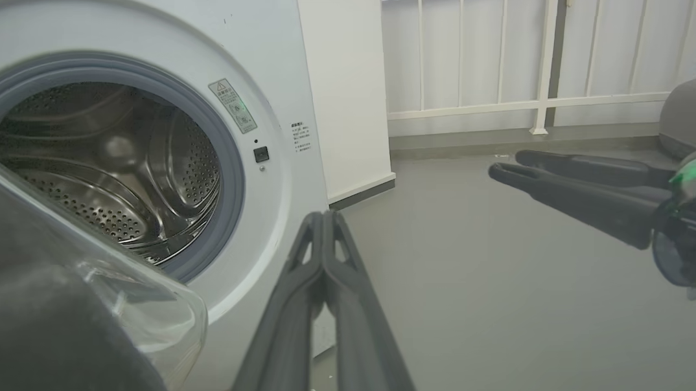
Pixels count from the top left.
[INFO] the spot at <257, 289> distance to camera: 21 inches.
[INFO] the spot at <468, 265> ↔ the spot at <486, 189> distance: 21 inches.
[INFO] the spot at <411, 89> depth: 74 inches.
